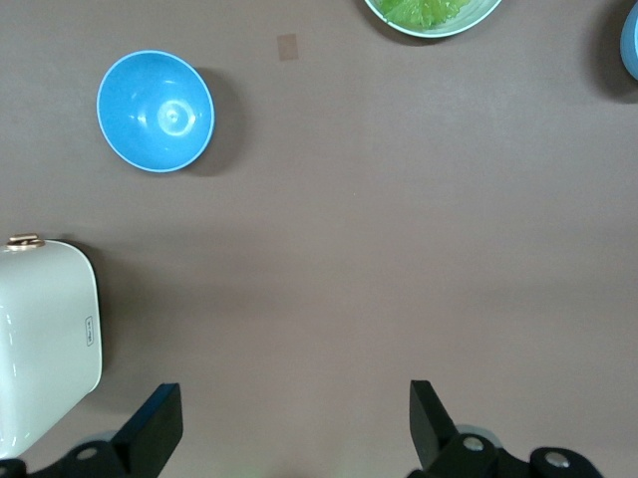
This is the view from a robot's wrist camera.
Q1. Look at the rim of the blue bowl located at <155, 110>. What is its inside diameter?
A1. 12.3 centimetres

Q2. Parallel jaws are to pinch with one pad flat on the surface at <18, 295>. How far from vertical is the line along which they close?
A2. 90°

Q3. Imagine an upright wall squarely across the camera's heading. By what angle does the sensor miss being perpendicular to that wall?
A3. 12°

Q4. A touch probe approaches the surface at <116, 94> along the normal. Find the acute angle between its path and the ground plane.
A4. 32°

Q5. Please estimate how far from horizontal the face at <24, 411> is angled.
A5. 76°

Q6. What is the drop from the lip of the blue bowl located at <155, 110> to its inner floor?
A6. 4.5 centimetres

